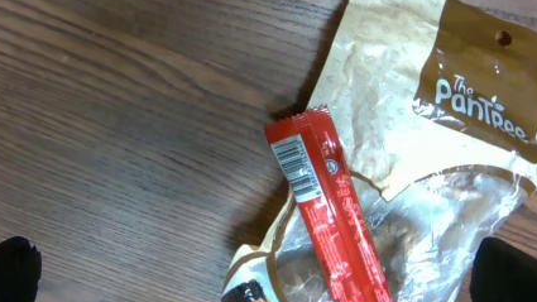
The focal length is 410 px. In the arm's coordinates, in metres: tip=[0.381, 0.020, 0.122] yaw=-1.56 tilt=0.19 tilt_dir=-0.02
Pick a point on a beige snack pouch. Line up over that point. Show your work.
Beige snack pouch: at (471, 109)
Where the gripper would land: (245, 117)
Gap right in the image ≈ 0.106 m
Gap up in the image ≈ 0.012 m
Image right, in the arm's axes = (cos(yaw), sin(yaw)) = (cos(-1.56), sin(-1.56)) = (0.011, -1.000)
Image up, in the arm's axes = (-sin(yaw), cos(yaw)) = (1.000, 0.011)
Move = gap right * image right + gap up * image up = 0.106 * (0.011, -1.000) + 0.012 * (1.000, 0.011) = (0.013, -0.106) m
Target = tip + move = (0.381, 0.020) + (0.013, -0.106) = (0.394, -0.086) m
Length of the move = sqrt(0.013^2 + (-0.106)^2) = 0.107 m
Already lined up (within 0.02 m)? 0.107 >= 0.02, so no
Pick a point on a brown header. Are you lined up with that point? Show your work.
Brown header: at (489, 81)
Where the gripper would land: (245, 117)
Gap right in the image ≈ 0.115 m
Gap up in the image ≈ 0.024 m
Image right, in the arm's axes = (cos(yaw), sin(yaw)) = (cos(-1.56), sin(-1.56)) = (0.011, -1.000)
Image up, in the arm's axes = (-sin(yaw), cos(yaw)) = (1.000, 0.011)
Move = gap right * image right + gap up * image up = 0.115 * (0.011, -1.000) + 0.024 * (1.000, 0.011) = (0.025, -0.115) m
Target = tip + move = (0.381, 0.020) + (0.025, -0.115) = (0.406, -0.095) m
Length of the move = sqrt(0.025^2 + (-0.115)^2) = 0.118 m
Lined up (within 0.02 m)? 0.118 >= 0.02, so no
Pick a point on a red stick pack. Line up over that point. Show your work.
Red stick pack: at (303, 139)
Where the gripper would land: (245, 117)
Gap right in the image ≈ 0.029 m
Gap up in the image ≈ -0.005 m
Image right, in the arm's axes = (cos(yaw), sin(yaw)) = (cos(-1.56), sin(-1.56)) = (0.011, -1.000)
Image up, in the arm's axes = (-sin(yaw), cos(yaw)) = (1.000, 0.011)
Move = gap right * image right + gap up * image up = 0.029 * (0.011, -1.000) + (-0.005) * (1.000, 0.011) = (-0.005, -0.029) m
Target = tip + move = (0.381, 0.020) + (-0.005, -0.029) = (0.376, -0.009) m
Length of the move = sqrt((-0.005)^2 + (-0.029)^2) = 0.029 m
Already lined up (within 0.02 m)? 0.029 >= 0.02, so no
